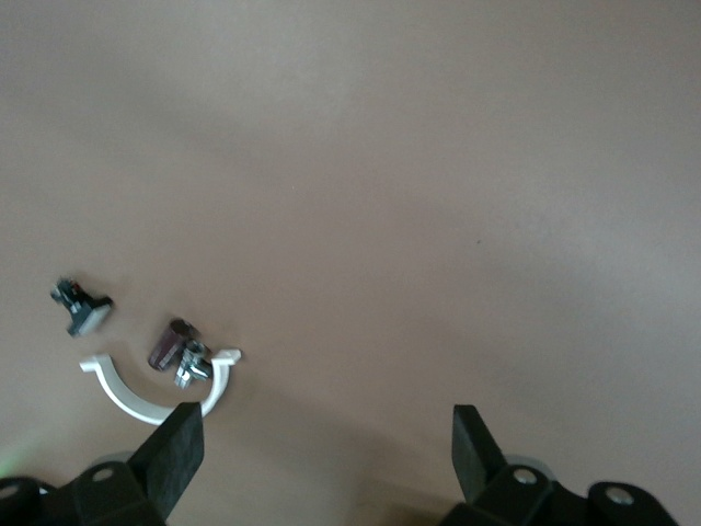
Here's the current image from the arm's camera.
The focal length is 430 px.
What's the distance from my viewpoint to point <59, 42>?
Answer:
It's about 0.430 metres away.
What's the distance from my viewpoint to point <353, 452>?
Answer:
It's about 0.545 metres away.
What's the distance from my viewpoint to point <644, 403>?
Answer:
It's about 0.491 metres away.
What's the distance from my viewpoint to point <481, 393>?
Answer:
It's about 0.506 metres away.
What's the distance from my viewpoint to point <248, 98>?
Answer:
It's about 0.431 metres away.
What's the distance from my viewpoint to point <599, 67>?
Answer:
It's about 0.395 metres away.
